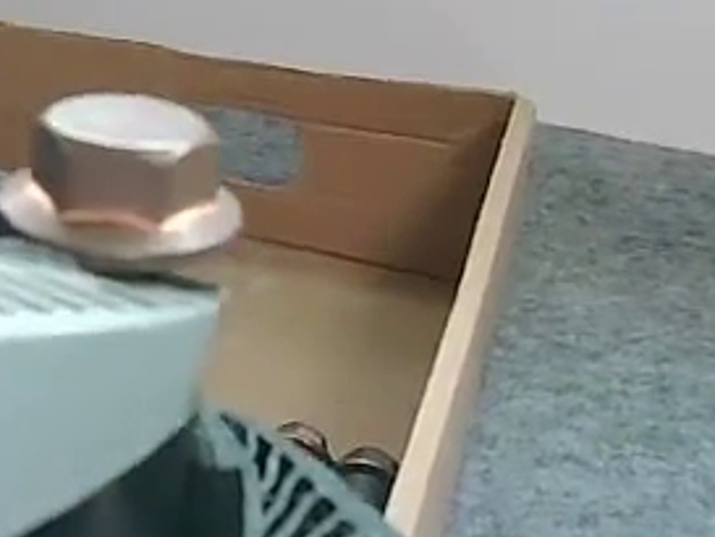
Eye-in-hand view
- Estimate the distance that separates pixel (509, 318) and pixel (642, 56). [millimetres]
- About 127 mm.
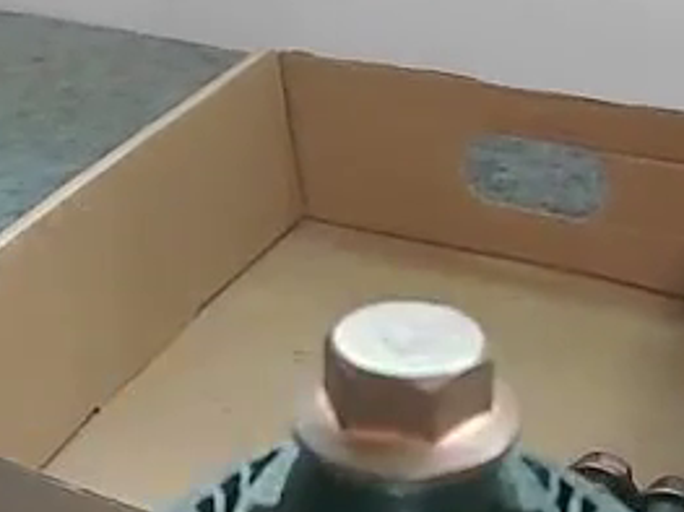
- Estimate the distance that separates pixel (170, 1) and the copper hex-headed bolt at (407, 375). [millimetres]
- About 480 mm.
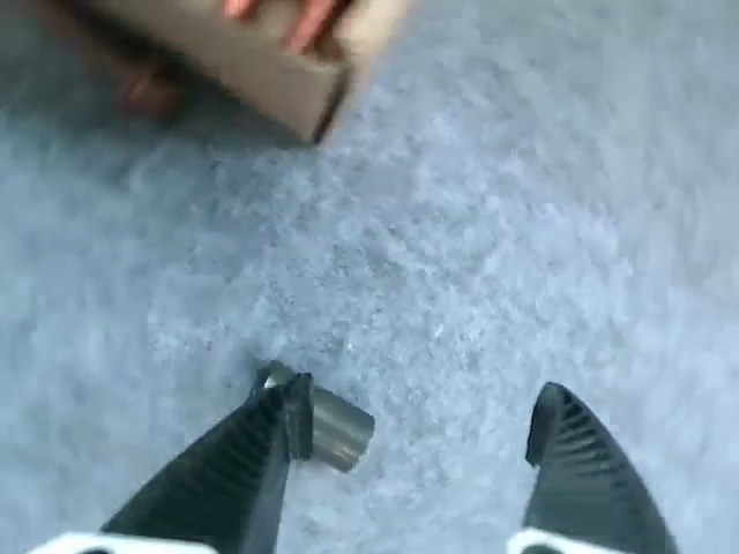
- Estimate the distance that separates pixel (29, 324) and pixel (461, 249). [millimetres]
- About 120 mm.
